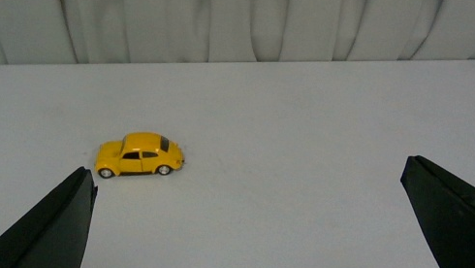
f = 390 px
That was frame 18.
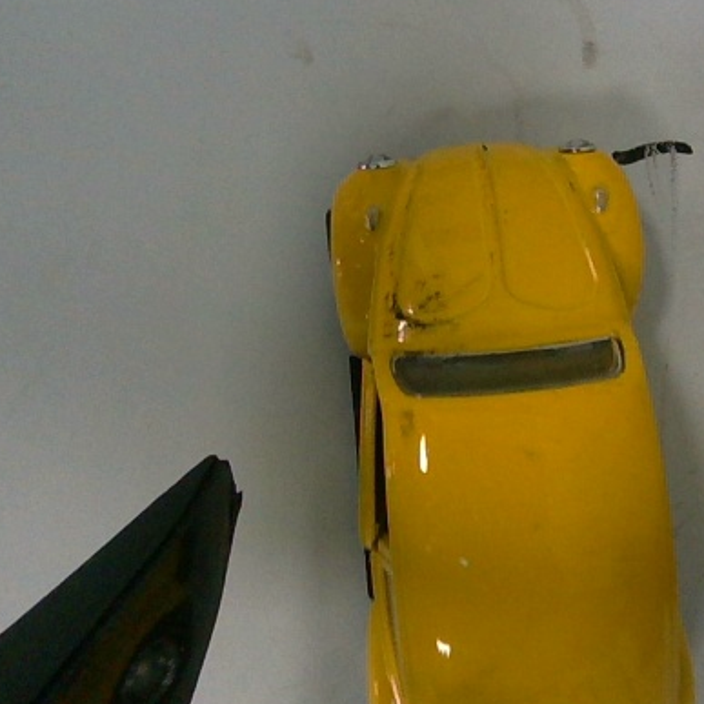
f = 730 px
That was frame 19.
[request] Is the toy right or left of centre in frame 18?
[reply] left
